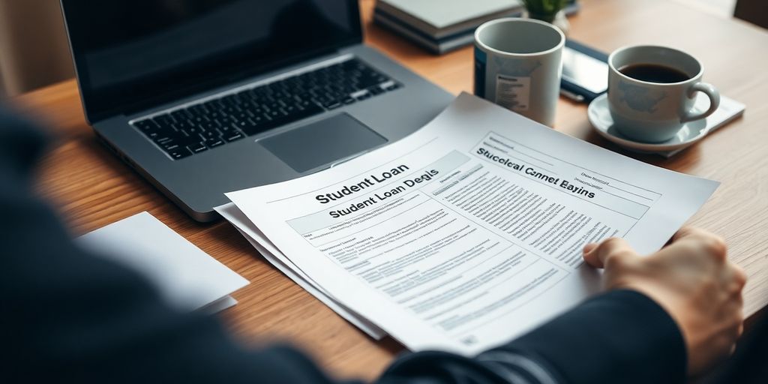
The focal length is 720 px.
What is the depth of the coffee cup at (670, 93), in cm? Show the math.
Opposite edges: (606, 93), (719, 94)
True span ≈ 13.2 cm
Span in pixels = √((719 − 606)² + (94 − 93)²) = 113 px
Distance from the camera = focal length × true span ÷ span in pixels = 720 × 13.2 ÷ 113 = 84.1 cm
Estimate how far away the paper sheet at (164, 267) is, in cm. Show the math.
Opposite edges: (109, 224), (233, 305)
True span ≈ 14.4 cm
Span in pixels = √((233 − 109)² + (305 − 224)²) = 148 px
Distance from the camera = focal length × true span ÷ span in pixels = 720 × 14.4 ÷ 148 = 70.1 cm
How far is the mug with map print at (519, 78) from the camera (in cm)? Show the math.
Opposite edges: (530, 18), (530, 119)
True span ≈ 12.5 cm
Span in pixels = 119 − 18 = 101 px
Distance from the camera = focal length × true span ÷ span in pixels = 720 × 12.5 ÷ 101 = 89.1 cm
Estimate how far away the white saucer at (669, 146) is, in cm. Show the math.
Opposite edges: (587, 106), (707, 135)
True span ≈ 14.8 cm
Span in pixels = √((707 − 587)² + (135 − 106)²) = 123 px
Distance from the camera = focal length × true span ÷ span in pixels = 720 × 14.8 ÷ 123 = 86.6 cm
